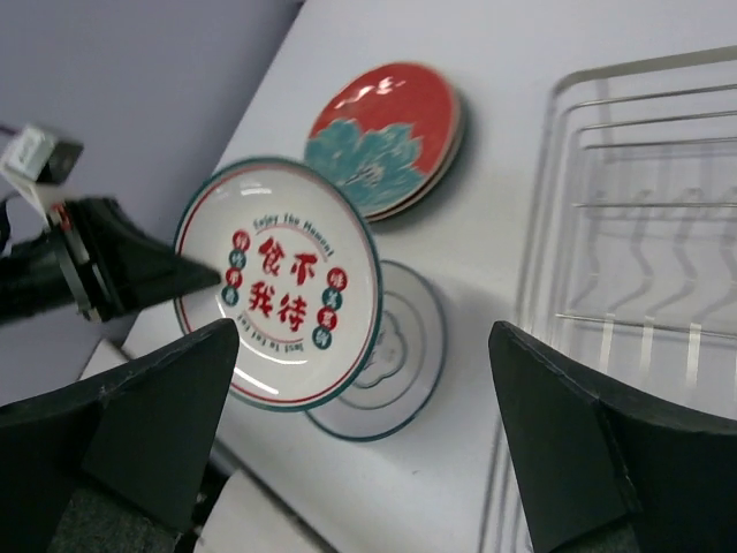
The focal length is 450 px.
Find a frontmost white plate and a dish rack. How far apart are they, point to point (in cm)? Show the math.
Frontmost white plate: pixel (395, 385), depth ≈ 47.7 cm
Dish rack: pixel (628, 288), depth ≈ 39.7 cm
Gap across the image ≈ 22.8 cm
Depth gap = 47.7 − 39.7 = 8.0 cm
Straight-line distance = √(gap across the image² + depth gap²) = √(22.8² + 8.0²) = 24.2 cm
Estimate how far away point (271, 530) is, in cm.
49.3
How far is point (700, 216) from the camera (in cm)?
38.7
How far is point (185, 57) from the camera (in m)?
0.736
